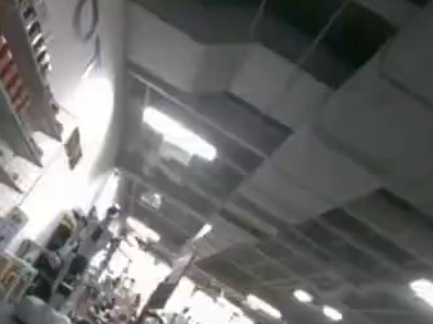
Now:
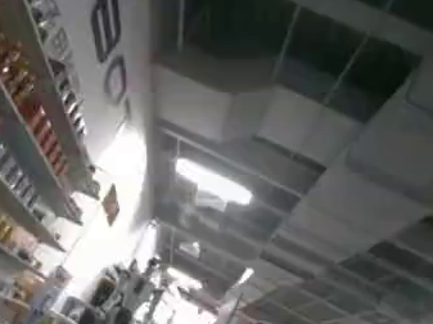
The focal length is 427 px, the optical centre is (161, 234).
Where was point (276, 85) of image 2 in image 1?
[252, 40]
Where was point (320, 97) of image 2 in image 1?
[294, 57]
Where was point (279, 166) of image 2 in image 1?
[246, 125]
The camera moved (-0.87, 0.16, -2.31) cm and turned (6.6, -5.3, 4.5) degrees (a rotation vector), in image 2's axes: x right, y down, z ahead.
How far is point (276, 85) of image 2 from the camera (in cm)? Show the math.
Match in image 1: (252, 40)
Lens distortion: small
Without the rotation = (252, 40) rotated by (-6.6, 5.3, -4.5) degrees = (276, 85)
Disparity in x = 276 − 276 = 0 px, too small to triangulate
Depth by eye ≈ 466.3 cm
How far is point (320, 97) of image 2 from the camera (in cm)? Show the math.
Match in image 1: (294, 57)
Lens distortion: small
Without the rotation = (294, 57) rotated by (-6.6, 5.3, -4.5) degrees = (320, 97)
Disparity in x = 320 − 320 = 0 px, too small to triangulate
Depth by eye ≈ 452.6 cm
